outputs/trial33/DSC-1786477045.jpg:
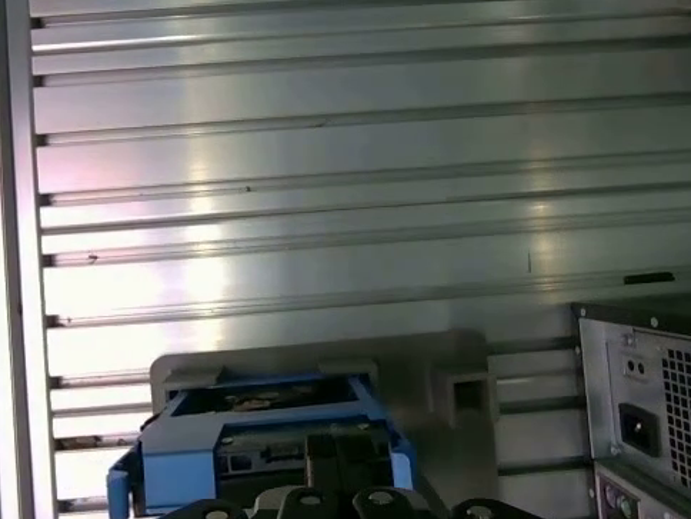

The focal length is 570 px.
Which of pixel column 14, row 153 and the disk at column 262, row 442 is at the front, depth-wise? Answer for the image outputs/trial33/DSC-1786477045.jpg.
the disk at column 262, row 442
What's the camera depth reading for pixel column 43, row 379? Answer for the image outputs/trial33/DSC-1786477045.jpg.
about 35.3 centimeters
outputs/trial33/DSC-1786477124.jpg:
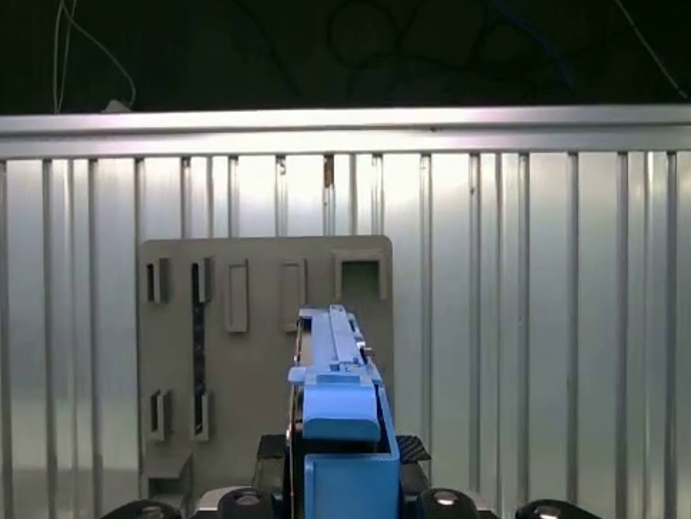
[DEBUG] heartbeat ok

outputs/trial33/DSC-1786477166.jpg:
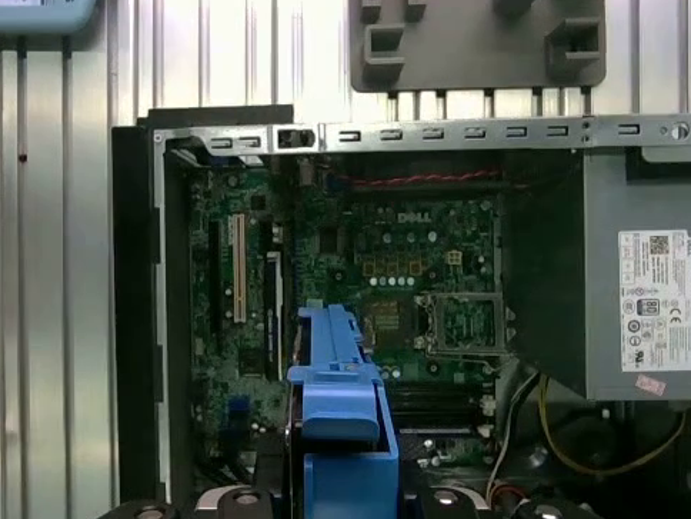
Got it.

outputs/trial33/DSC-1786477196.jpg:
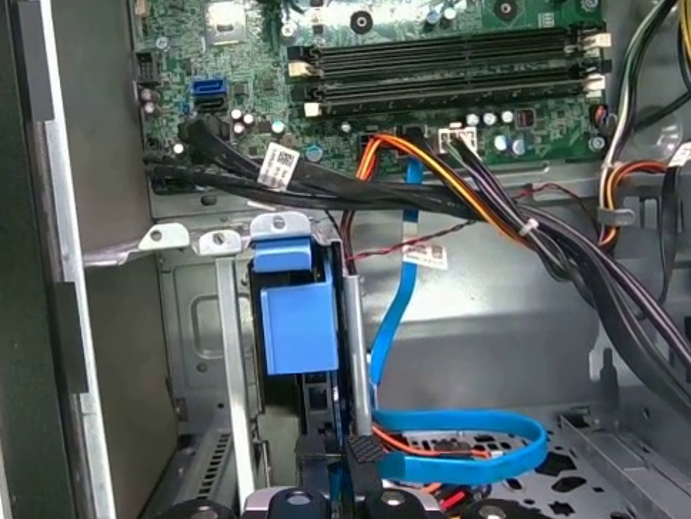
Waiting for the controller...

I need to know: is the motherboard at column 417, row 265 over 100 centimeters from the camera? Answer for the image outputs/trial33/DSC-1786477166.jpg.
no
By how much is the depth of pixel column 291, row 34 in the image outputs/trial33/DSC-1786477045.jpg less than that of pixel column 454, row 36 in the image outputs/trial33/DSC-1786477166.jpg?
9.5 centimeters
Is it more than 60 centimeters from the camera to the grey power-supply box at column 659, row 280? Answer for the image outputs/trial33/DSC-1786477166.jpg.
no
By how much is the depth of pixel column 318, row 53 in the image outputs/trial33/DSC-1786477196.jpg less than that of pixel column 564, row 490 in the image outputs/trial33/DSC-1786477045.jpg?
9.9 centimeters
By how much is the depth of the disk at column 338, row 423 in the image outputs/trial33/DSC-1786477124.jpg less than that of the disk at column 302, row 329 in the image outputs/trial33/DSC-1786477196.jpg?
4.1 centimeters
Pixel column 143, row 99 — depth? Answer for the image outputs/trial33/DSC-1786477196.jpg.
about 28.4 centimeters
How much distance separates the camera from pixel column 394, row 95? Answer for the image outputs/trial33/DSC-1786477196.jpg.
about 28.5 centimeters
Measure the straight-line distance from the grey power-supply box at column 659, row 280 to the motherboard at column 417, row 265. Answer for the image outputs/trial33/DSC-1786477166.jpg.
about 17.6 centimeters
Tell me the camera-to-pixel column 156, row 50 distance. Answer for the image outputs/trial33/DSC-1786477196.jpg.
about 28.9 centimeters
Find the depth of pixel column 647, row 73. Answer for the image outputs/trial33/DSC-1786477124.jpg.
about 131.1 centimeters
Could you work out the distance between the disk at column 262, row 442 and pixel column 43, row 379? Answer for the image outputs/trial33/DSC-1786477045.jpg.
about 20.9 centimeters
